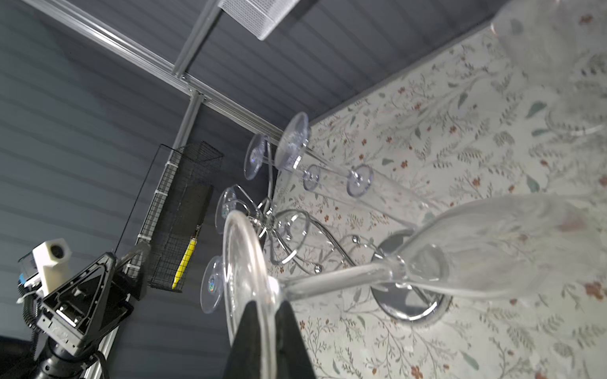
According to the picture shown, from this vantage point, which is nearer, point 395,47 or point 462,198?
point 462,198

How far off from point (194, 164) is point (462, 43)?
768 mm

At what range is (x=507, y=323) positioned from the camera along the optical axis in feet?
1.350

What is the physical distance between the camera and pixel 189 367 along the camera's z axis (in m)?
0.757

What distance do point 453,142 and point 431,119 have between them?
0.077 metres

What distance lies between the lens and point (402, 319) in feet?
1.620

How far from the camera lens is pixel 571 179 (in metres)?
0.407

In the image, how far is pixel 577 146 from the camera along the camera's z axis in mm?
412

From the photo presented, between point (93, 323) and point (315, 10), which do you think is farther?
point (315, 10)

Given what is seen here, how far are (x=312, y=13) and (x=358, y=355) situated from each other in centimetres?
69.2

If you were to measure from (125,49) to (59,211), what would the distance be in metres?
0.483

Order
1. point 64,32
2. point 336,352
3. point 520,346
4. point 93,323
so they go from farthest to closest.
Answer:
point 64,32, point 336,352, point 520,346, point 93,323

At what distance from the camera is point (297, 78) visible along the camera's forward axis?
80.8 centimetres

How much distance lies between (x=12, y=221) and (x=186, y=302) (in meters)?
0.467

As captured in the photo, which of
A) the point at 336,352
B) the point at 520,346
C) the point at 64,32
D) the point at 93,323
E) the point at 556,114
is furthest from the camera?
the point at 64,32

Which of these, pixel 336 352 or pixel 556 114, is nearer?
pixel 556 114

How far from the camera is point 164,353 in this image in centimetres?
71.9

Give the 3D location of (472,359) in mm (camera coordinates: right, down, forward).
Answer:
(230, 219, 425)

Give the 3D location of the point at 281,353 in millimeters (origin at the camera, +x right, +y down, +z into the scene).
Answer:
(-6, 40, 74)

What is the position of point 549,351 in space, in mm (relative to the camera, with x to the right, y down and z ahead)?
(288, 177, 376)

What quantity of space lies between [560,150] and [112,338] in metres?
0.948

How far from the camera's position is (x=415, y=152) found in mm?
597

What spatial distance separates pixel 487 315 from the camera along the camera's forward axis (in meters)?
0.428
